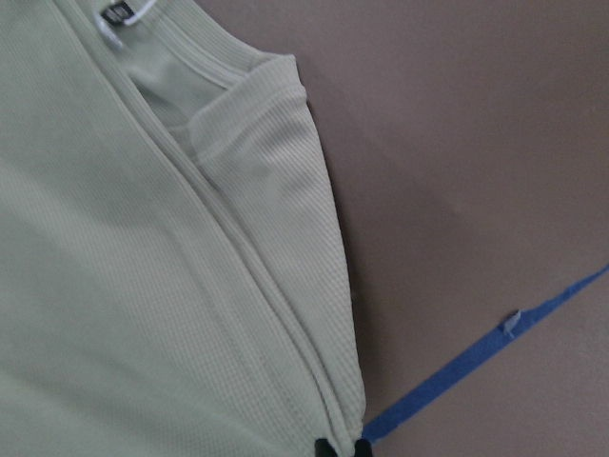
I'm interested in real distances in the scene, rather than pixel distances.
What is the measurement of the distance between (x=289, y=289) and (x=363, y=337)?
0.054 m

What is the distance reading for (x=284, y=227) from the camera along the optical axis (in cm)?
20.2

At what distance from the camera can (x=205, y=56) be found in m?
0.227

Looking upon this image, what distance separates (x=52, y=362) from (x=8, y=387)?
3.2 cm

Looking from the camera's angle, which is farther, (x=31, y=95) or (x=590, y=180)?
(x=31, y=95)

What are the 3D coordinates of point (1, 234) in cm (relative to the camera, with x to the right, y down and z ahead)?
(-15.9, 0.4, 23.0)

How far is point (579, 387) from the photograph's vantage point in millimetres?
206

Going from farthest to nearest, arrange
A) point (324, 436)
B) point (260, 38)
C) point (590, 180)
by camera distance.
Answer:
point (260, 38), point (590, 180), point (324, 436)

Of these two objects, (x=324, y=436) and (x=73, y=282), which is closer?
(x=324, y=436)

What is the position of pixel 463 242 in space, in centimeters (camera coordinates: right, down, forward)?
(7.6, 0.7, 21.2)

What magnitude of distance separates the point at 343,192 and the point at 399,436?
125mm

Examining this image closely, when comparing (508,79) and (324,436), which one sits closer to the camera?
(324,436)

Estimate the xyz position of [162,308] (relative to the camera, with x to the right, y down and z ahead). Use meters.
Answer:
(-0.066, 0.037, 0.202)

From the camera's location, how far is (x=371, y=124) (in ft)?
0.710

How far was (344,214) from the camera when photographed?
0.220m

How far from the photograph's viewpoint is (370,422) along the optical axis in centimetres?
22.2

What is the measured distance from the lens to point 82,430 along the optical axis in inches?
8.60

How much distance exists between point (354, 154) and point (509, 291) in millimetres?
99

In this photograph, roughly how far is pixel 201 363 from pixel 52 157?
0.444 feet

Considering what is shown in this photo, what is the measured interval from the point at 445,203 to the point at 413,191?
0.016 m

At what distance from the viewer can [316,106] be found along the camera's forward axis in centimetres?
22.0

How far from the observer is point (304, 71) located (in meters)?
0.220

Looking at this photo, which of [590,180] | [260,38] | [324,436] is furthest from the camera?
[260,38]
